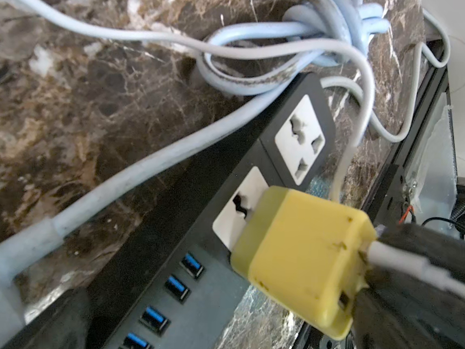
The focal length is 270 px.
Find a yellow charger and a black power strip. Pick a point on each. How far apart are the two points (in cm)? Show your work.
Yellow charger: at (294, 255), depth ≈ 10.5 cm
Black power strip: at (168, 290), depth ≈ 10.2 cm
Gap across the image ≈ 5.0 cm
Depth gap = 10.5 - 10.2 = 0.3 cm
Distance = √(gap across the image² + depth gap²) = √(5.0² + 0.3²) = 5.0 cm
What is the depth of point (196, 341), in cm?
11.3
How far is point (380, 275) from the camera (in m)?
0.09
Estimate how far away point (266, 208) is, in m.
0.12
